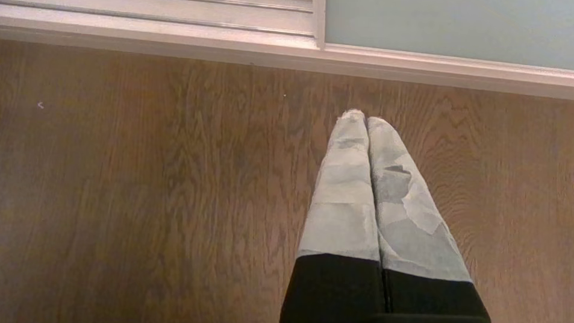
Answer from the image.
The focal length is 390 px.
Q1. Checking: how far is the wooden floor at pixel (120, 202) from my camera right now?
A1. 670 millimeters

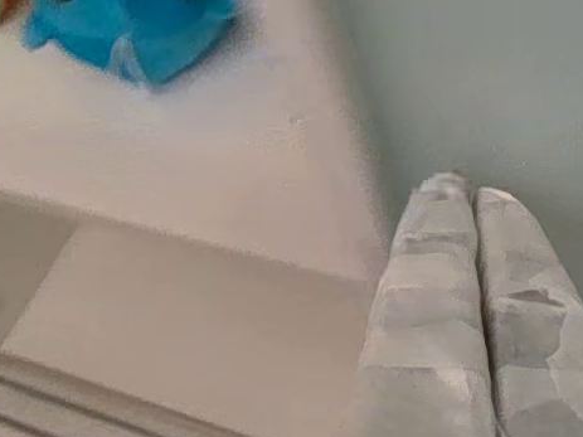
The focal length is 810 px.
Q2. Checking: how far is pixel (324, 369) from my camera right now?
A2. 922 millimeters

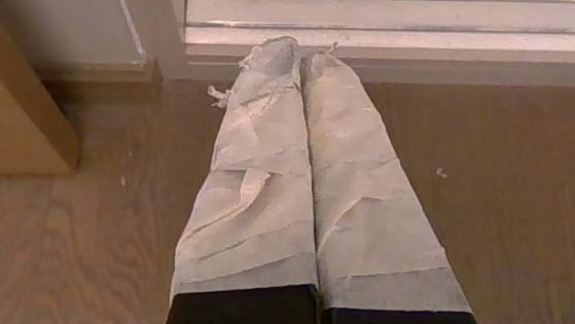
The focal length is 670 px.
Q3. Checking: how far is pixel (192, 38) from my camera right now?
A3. 741 millimeters

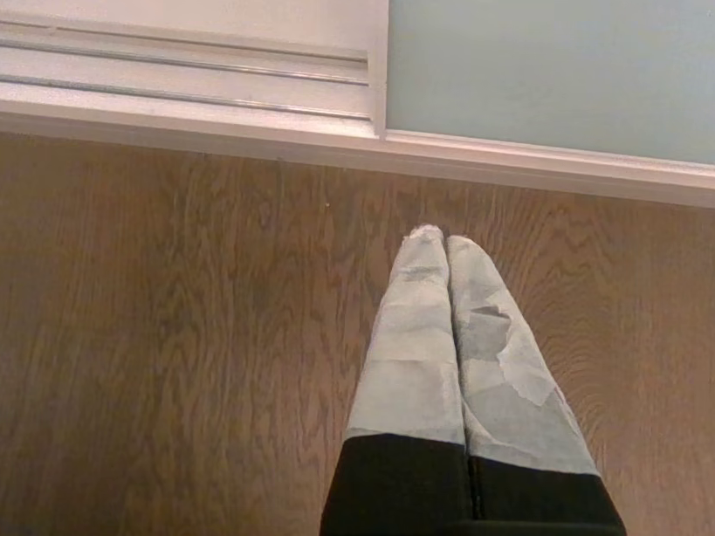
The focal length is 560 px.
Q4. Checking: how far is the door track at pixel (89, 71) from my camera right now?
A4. 643 millimeters

